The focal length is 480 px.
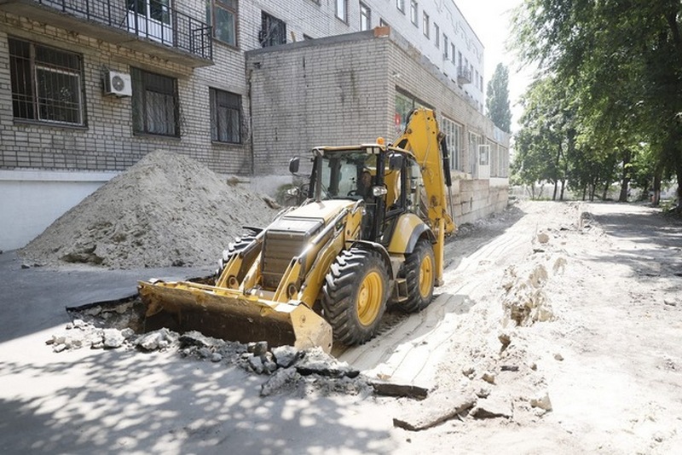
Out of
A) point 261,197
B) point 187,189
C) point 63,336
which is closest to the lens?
point 63,336

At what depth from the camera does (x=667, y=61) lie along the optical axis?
46.2ft

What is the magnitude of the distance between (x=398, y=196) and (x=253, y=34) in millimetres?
10828

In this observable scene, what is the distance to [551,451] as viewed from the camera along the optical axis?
2549mm

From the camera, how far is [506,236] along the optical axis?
16172 mm

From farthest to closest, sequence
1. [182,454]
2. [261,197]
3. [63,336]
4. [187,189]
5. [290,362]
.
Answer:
[261,197], [187,189], [63,336], [290,362], [182,454]

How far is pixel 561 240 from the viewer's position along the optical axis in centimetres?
1099

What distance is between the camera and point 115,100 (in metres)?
11.4

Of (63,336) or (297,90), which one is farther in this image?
(297,90)

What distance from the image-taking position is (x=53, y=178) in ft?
32.3

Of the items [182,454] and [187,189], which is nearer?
[182,454]

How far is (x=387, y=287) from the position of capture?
6.04m

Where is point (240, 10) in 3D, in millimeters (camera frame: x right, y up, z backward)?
(-3181, 6890, -15125)

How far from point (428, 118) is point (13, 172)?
7962mm

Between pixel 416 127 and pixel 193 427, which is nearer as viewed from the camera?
pixel 193 427

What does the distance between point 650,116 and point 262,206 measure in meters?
12.1

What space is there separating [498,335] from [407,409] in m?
1.86

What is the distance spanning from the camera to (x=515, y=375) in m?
3.65

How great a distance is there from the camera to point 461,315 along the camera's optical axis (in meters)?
7.00

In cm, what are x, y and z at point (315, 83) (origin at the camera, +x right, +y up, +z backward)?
(-71, 407, -1341)

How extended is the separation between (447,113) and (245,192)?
9.09 m

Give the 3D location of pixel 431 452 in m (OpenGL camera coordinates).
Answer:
(0.51, -1.26, -2.67)

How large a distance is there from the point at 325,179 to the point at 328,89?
6964mm
